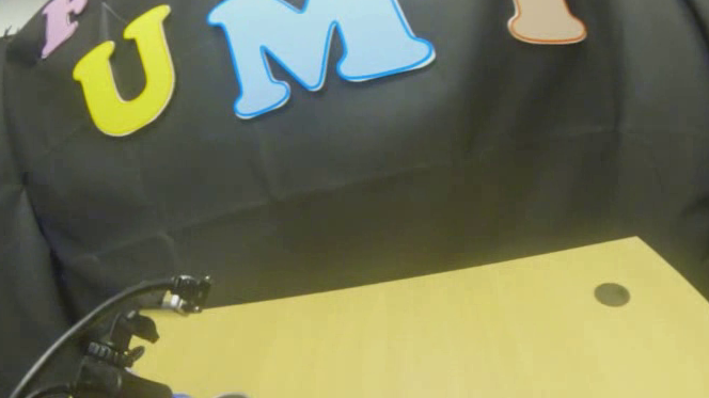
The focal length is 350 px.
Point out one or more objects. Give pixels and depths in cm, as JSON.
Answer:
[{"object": "light wooden desktop", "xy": [529, 359], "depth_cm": 31.4}]

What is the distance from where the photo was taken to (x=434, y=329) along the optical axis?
0.420 metres

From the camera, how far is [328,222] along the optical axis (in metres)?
0.607

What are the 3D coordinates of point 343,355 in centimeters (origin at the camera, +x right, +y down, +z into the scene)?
(-1.8, 23.6, 41.4)

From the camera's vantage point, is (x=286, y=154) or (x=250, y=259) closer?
(x=286, y=154)

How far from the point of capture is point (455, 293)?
48.4 cm

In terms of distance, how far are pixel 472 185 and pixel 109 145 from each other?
0.782 metres

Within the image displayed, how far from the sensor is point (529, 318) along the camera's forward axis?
1.250 ft

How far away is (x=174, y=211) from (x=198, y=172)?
4.70 inches

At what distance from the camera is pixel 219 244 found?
67.2cm

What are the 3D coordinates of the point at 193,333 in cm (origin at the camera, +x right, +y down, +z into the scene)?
(-31.6, 27.3, 55.7)

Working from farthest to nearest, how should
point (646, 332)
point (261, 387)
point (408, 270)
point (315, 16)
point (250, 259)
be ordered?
1. point (250, 259)
2. point (408, 270)
3. point (315, 16)
4. point (261, 387)
5. point (646, 332)

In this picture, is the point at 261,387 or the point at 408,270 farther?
the point at 408,270

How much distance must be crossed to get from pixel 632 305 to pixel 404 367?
1.084 feet

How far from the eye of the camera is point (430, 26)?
464 millimetres

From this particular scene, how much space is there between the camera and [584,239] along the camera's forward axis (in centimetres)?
51.8

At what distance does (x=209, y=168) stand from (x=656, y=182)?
2.764ft

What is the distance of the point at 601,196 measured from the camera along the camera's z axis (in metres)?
0.489
